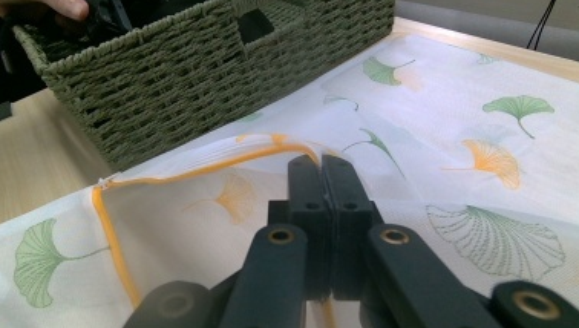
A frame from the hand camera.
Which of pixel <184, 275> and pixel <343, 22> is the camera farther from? pixel <343, 22>
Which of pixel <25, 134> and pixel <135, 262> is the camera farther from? pixel <25, 134>
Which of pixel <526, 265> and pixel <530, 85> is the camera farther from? pixel <530, 85>
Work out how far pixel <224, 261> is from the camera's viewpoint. 0.22 m
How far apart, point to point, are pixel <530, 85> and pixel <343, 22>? 0.20 m
